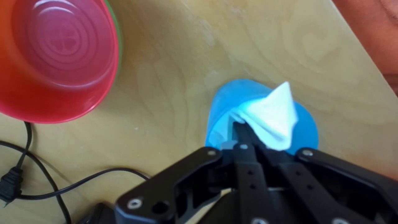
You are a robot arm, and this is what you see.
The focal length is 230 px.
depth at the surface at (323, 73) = 22 cm
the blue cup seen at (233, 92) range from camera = 19 cm
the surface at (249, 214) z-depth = 7 cm
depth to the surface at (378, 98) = 23 cm
